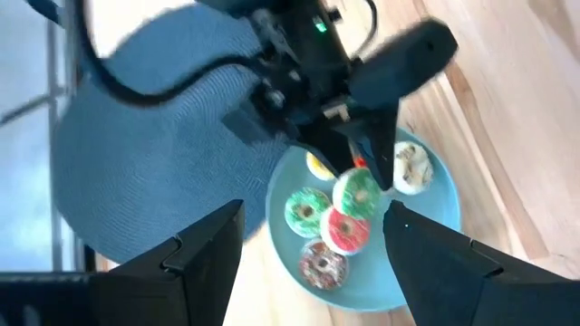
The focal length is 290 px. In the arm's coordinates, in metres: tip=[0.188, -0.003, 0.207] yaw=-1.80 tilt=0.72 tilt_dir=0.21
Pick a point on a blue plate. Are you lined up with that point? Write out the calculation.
Blue plate: pixel (369, 292)
Spot straight below the gripper: (374, 240)
Offset right in the image: about -0.009 m
Offset up in the image: about -0.049 m
Image right, in the arm's axes = (cos(yaw), sin(yaw)) = (cos(-1.80), sin(-1.80)) = (-0.227, -0.974)
Image up, in the arm's axes = (-sin(yaw), cos(yaw)) = (0.974, -0.227)
Move = offset right * image right + offset up * image up = -0.009 * (-0.227, -0.974) + (-0.049) * (0.974, -0.227) = (-0.046, 0.020) m
Goal = tip + move = (0.188, -0.003) + (-0.046, 0.020) = (0.142, 0.017) m
Length of the move = sqrt((-0.046)^2 + 0.020^2) = 0.050 m
Lined up (within 0.02 m)? 0.050 >= 0.02, so no
